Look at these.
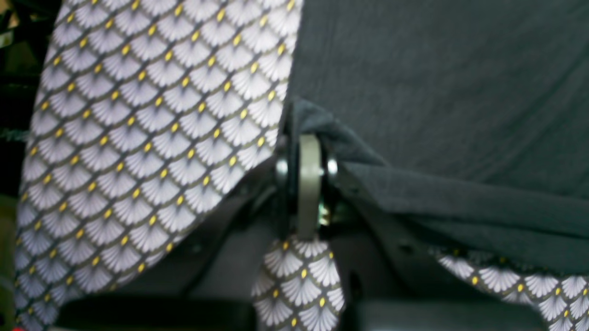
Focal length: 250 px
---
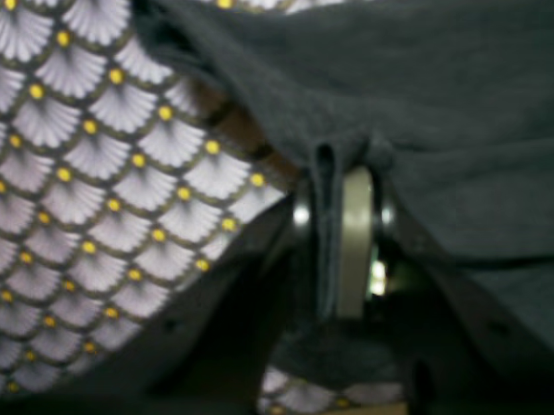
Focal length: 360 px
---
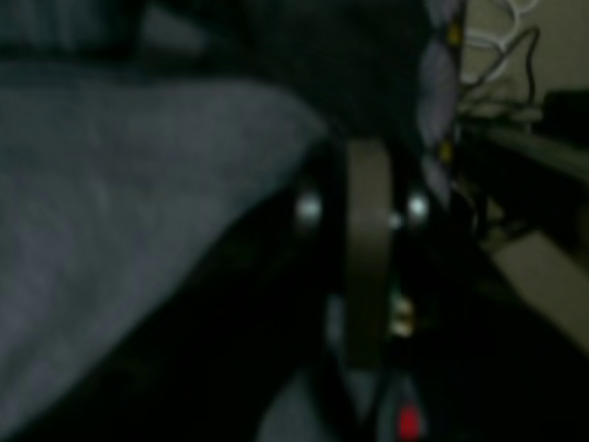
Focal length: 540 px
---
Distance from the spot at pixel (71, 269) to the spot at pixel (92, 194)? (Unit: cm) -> about 2.6 cm
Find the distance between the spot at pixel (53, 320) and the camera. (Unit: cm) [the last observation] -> about 17.6 cm
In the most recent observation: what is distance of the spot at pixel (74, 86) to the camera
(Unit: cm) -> about 14.6 cm
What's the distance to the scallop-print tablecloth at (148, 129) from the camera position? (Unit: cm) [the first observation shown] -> about 21.8 cm
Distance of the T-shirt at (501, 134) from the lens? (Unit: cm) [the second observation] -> about 14.5 cm
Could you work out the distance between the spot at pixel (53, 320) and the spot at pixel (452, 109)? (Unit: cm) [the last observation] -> about 14.5 cm
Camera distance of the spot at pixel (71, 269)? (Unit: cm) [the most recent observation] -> about 16.6 cm
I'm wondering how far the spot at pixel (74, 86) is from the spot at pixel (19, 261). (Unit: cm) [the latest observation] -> about 6.2 cm
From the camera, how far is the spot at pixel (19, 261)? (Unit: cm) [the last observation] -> about 17.6 cm
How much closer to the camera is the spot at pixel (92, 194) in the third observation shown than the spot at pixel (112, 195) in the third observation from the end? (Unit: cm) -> 6.1 cm
